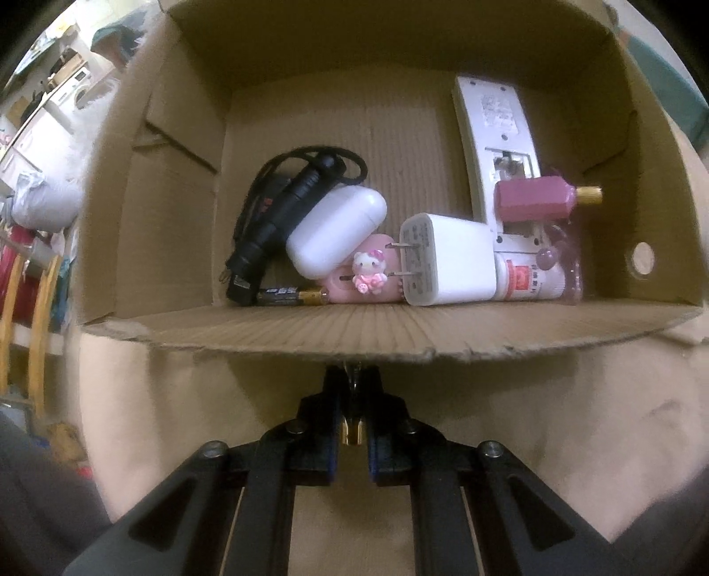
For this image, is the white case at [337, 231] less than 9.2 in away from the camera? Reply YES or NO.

YES

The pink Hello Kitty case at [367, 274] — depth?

~5.4 in

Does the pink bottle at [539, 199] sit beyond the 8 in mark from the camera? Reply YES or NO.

NO

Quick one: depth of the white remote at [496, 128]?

~4.9 in

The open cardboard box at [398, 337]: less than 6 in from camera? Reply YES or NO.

YES

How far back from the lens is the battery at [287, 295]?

~5.7 in

